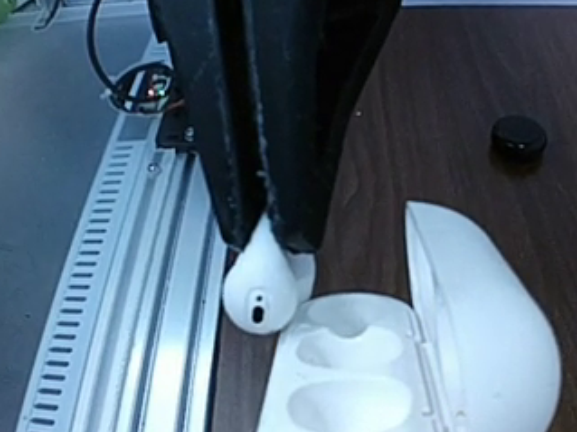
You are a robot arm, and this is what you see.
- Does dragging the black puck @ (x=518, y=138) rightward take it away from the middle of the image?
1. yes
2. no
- 1. yes
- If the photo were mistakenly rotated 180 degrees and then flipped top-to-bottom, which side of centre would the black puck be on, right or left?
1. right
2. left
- 2. left
